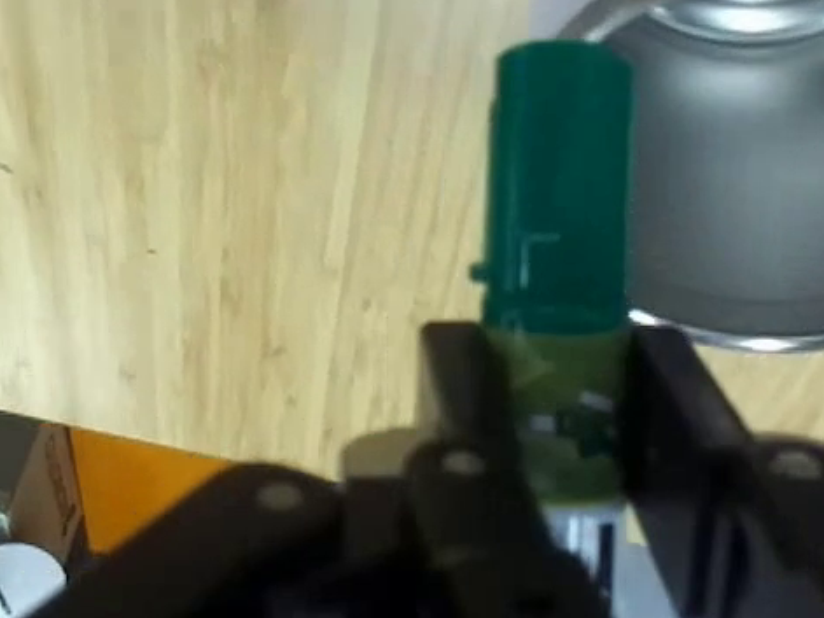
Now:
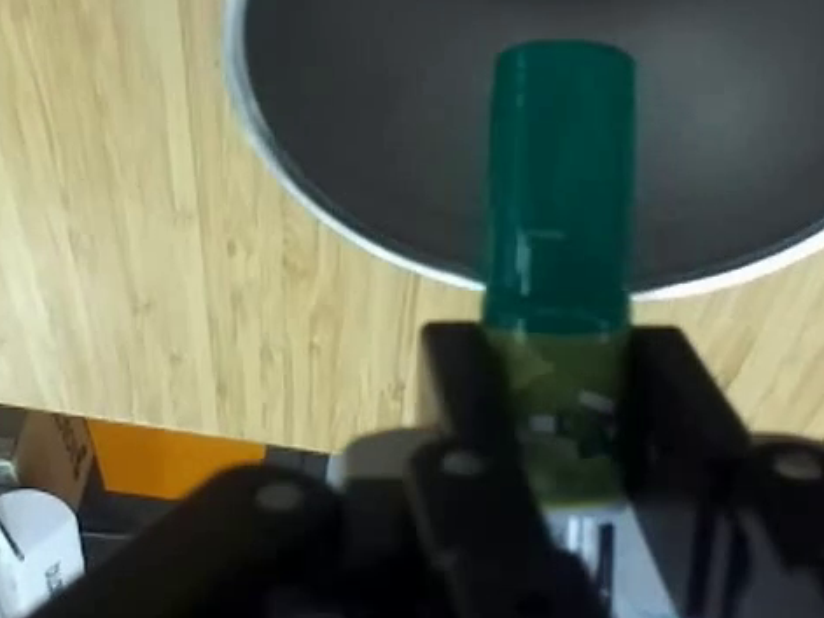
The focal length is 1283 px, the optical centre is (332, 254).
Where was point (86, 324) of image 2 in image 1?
[217, 366]
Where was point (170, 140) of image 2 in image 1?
[334, 206]
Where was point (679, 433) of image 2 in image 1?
on the gripper
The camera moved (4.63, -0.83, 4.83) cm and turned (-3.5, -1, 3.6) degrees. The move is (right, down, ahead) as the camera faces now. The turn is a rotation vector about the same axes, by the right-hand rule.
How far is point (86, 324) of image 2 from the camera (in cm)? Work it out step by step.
Same point in image 1: (217, 366)
Lens distortion: small
Corrected for the turn = (217, 366) rotated by (3.5, 1, -3.6) degrees = (245, 294)
Shift in x = 245 - 86 = 159 px
Pixels from centre = 245 - 332 = -87 px
Depth = (focal length * move right - pixels from centre * move ahead) / shift = (1283 * 4.63 - (-87) * 4.83) / 159 = (5940.29 - (-420.21)) / 159 = 6360.5 / 159 = 40.0 cm
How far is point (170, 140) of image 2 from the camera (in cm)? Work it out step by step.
Same point in image 1: (334, 206)
Lens distortion: small
Corrected for the turn = (334, 206) rotated by (3.5, 1, -3.6) degrees = (351, 127)
Shift in x = 351 - 170 = 181 px
Pixels from centre = 351 - 332 = 19 px
Depth = (focal length * move right - pixels from centre * move ahead) / shift = (1283 * 4.63 - 19 * 4.83) / 181 = (5940.29 - 91.77) / 181 = 5848.52 / 181 = 32.3 cm
